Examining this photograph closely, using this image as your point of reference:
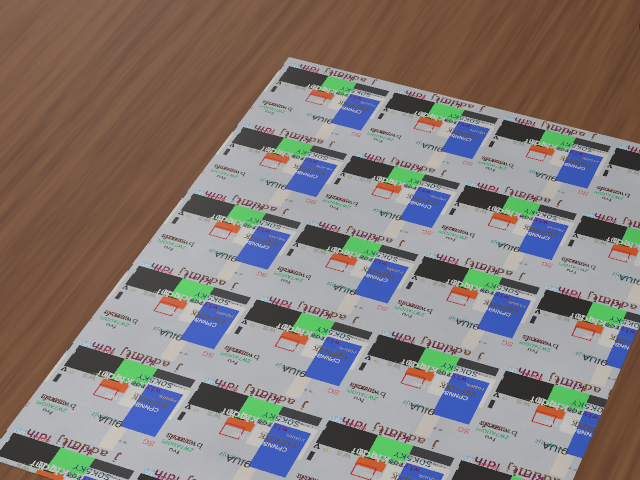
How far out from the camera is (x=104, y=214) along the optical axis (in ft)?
2.894

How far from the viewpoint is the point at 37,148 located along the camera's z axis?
918mm

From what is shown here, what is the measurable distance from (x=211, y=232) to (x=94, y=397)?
0.369ft

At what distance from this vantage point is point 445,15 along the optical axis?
39.83 inches

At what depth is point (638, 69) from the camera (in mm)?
978

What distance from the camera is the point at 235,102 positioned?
950 millimetres

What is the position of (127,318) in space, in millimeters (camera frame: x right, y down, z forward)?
(-80, 32, 829)

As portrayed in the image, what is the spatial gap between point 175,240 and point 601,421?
0.669 ft

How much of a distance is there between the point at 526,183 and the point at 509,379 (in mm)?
130

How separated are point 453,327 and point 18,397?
18.0cm

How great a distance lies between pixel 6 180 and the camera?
35.41 inches

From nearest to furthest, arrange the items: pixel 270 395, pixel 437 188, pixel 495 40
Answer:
pixel 270 395
pixel 437 188
pixel 495 40

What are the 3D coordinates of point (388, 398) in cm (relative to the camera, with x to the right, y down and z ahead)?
(2.7, 6.3, 79.5)

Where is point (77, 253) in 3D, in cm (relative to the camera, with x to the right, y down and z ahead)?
(-10.4, 0.6, 86.1)

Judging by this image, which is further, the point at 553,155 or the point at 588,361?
the point at 553,155

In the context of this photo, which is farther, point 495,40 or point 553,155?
point 495,40

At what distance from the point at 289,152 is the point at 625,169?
154 millimetres

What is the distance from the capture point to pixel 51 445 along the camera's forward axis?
2.530 ft

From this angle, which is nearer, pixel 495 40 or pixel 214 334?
pixel 214 334

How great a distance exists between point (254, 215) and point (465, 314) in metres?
0.110

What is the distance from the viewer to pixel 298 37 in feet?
3.260

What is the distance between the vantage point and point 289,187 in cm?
89.9

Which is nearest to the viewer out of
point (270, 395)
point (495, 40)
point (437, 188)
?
point (270, 395)
